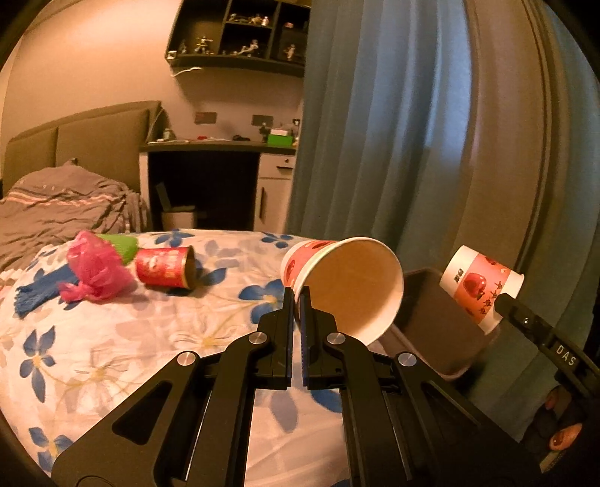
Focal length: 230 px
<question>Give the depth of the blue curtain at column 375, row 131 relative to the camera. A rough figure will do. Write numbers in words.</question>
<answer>sixty-seven centimetres</answer>
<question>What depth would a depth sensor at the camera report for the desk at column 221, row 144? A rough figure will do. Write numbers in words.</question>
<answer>one hundred twelve centimetres</answer>
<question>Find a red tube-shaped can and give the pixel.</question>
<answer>column 164, row 268</answer>
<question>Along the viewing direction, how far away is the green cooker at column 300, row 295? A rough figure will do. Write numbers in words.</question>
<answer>no green cooker in view</answer>
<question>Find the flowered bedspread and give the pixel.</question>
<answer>column 112, row 337</answer>
